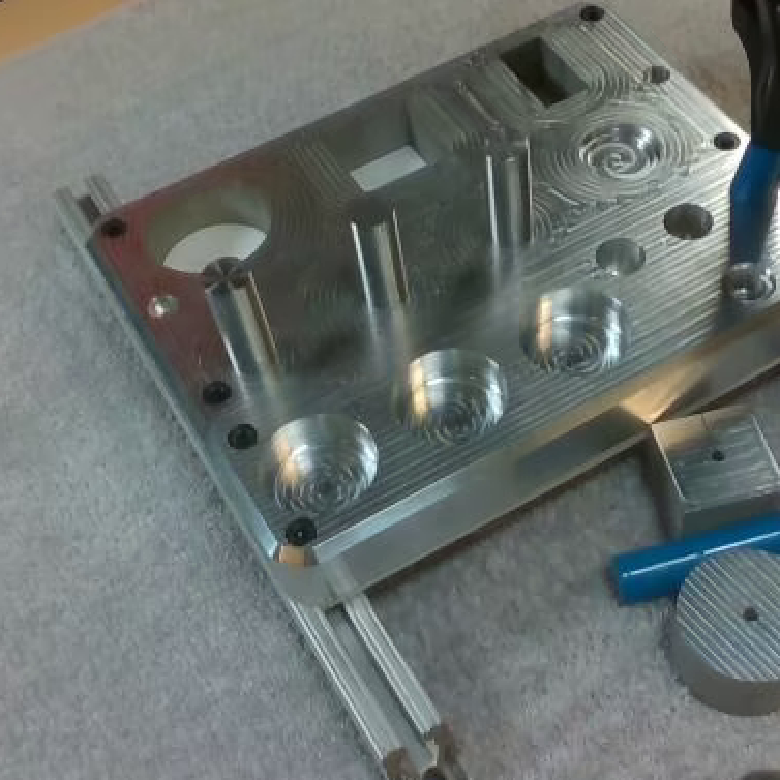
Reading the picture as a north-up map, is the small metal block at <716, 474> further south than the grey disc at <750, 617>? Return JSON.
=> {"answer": "no"}
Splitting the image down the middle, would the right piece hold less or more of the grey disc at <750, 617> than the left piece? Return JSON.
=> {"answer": "more"}
